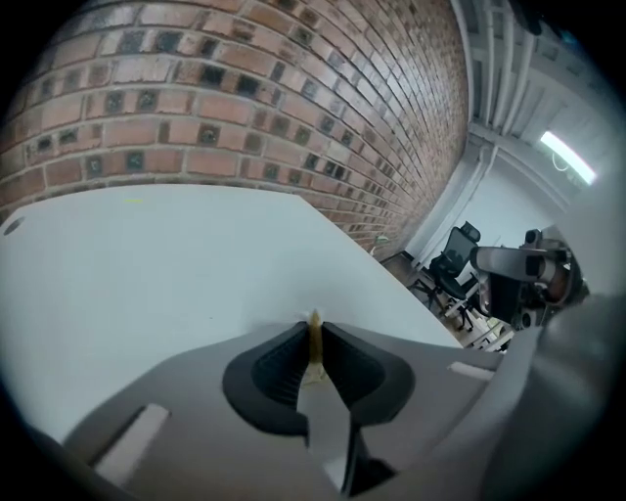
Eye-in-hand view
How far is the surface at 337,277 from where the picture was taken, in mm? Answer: 197 mm
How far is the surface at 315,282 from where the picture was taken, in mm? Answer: 175 mm
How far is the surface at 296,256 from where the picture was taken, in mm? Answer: 201 mm
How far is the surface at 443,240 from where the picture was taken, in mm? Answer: 2063 mm
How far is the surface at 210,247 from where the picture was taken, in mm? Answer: 155 mm
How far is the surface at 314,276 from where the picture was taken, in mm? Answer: 182 mm
